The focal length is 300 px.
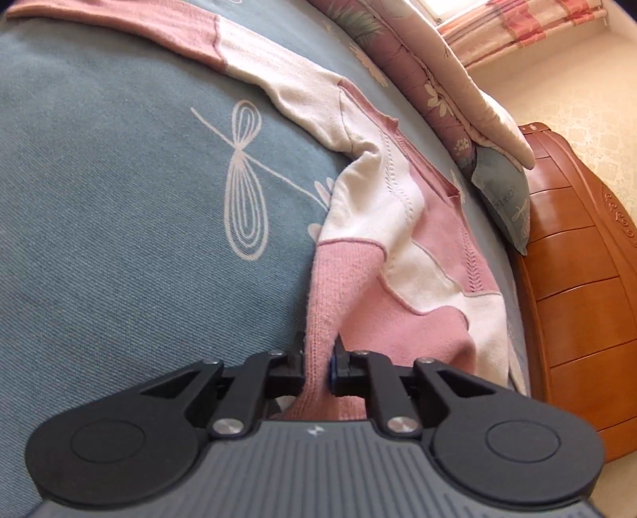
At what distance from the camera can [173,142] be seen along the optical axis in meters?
0.15

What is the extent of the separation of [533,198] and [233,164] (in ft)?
4.57

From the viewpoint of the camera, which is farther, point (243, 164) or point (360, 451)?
point (243, 164)

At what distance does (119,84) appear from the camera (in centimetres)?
13.1

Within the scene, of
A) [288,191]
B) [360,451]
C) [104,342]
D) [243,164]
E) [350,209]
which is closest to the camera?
[360,451]

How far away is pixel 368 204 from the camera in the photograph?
27.3 cm

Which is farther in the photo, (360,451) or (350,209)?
(350,209)

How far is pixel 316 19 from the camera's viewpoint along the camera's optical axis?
1.628 feet

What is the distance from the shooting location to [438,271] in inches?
13.95

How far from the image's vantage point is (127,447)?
0.05 m

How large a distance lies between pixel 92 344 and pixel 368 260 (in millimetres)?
165

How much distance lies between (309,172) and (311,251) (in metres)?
0.08

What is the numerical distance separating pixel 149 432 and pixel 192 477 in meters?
0.02

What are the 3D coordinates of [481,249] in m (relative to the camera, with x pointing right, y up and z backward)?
(0.415, 0.052, -0.655)

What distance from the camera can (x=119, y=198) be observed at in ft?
0.40

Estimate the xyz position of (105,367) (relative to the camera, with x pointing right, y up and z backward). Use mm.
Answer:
(-87, -40, -96)

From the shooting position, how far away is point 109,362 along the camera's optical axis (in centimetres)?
9.8

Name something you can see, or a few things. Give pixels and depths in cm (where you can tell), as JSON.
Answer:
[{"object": "rolled floral quilt", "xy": [433, 80], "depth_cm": 73.8}, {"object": "blue patterned bedspread", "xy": [119, 179], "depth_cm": 12.3}, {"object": "wooden headboard", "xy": [577, 279]}, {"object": "pillow", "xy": [506, 199], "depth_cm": 84.2}]
